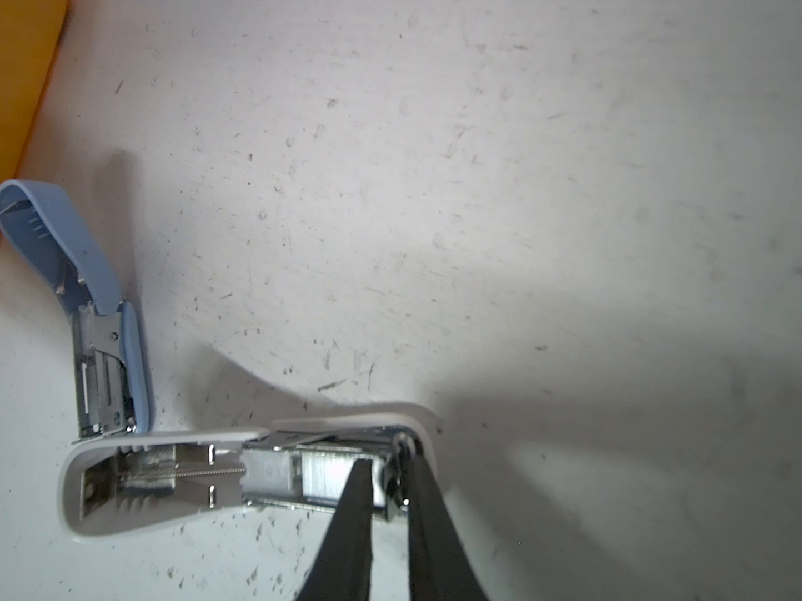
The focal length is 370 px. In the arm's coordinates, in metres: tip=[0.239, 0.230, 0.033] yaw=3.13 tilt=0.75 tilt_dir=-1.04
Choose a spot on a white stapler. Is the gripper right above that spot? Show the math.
White stapler: at (158, 511)
Going straight down, the gripper lands at: (396, 466)
Offset right in the image: about -0.080 m
Offset up in the image: about -0.020 m
Image right, in the arm's axes = (cos(yaw), sin(yaw)) = (cos(3.13), sin(3.13)) = (-1.000, 0.012)
Image up, in the arm's axes = (-sin(yaw), cos(yaw)) = (-0.012, -1.000)
Move = offset right * image right + offset up * image up = -0.080 * (-1.000, 0.012) + (-0.020) * (-0.012, -1.000) = (0.080, 0.019) m
Target = tip + move = (0.239, 0.230) + (0.080, 0.019) = (0.319, 0.249) m
Distance to move = sqrt(0.080^2 + 0.019^2) = 0.082 m
Lined up (within 0.02 m)? 0.082 >= 0.02, so no
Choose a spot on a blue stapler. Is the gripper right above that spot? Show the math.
Blue stapler: at (89, 257)
Going straight down, the gripper lands at: (396, 466)
Offset right in the image: about -0.135 m
Offset up in the image: about 0.061 m
Image right, in the arm's axes = (cos(yaw), sin(yaw)) = (cos(3.13), sin(3.13)) = (-1.000, 0.012)
Image up, in the arm's axes = (-sin(yaw), cos(yaw)) = (-0.012, -1.000)
Move = offset right * image right + offset up * image up = -0.135 * (-1.000, 0.012) + 0.061 * (-0.012, -1.000) = (0.134, -0.063) m
Target = tip + move = (0.239, 0.230) + (0.134, -0.063) = (0.373, 0.167) m
Distance to move = sqrt(0.134^2 + (-0.063)^2) = 0.148 m
Lined up (within 0.02 m)? 0.148 >= 0.02, so no
